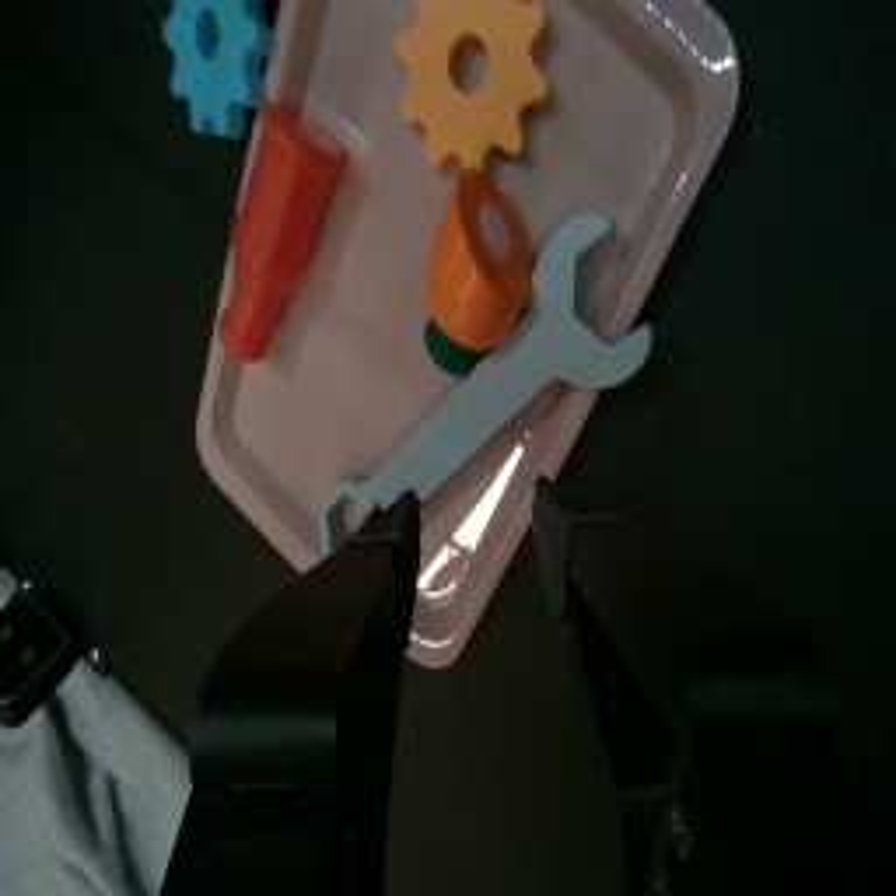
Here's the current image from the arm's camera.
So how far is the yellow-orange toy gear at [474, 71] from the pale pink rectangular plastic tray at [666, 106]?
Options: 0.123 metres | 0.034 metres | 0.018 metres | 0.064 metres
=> 0.064 metres
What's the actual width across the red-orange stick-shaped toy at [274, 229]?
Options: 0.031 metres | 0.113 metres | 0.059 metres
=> 0.031 metres
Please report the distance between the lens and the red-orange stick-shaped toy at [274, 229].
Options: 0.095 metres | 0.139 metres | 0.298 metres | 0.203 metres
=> 0.203 metres
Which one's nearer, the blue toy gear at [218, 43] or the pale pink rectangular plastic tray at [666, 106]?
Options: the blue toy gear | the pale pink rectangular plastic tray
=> the pale pink rectangular plastic tray
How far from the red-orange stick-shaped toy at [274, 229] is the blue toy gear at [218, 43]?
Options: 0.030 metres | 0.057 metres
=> 0.057 metres
